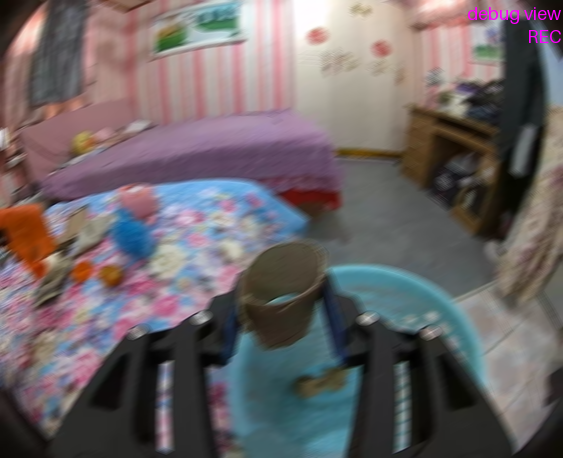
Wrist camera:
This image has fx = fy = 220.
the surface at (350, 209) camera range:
137.7 centimetres
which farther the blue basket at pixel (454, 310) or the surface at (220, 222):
the surface at (220, 222)
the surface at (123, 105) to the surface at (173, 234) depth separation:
175.3 centimetres
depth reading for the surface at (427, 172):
158.7 centimetres
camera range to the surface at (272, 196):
49.4 centimetres
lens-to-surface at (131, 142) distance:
142.7 centimetres
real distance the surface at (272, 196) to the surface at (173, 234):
25.2 centimetres
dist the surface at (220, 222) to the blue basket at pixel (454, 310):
34.4 centimetres
